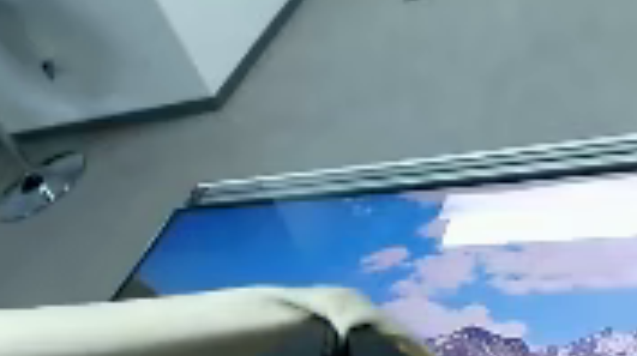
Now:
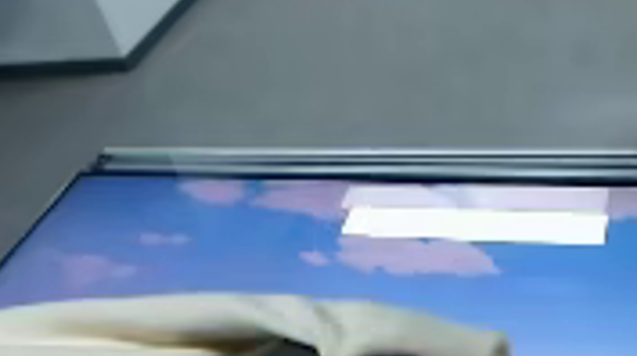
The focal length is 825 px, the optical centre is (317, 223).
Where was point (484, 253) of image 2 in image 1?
[589, 247]
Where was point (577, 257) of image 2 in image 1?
out of view
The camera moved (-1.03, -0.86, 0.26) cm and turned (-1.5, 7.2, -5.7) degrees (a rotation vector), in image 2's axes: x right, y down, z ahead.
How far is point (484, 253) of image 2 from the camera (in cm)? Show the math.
In image 1: (589, 247)
Lens distortion: small
With the camera's turn undone = (589, 247) rotated by (1.5, -7.2, 5.7) degrees = (476, 246)
Parallax in x = 476 - 484 = -8 px, too small to triangulate
Depth ~ 106.1 cm
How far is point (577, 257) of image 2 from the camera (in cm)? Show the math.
In image 1: out of view, so can't triangulate
Depth ~ 101.5 cm
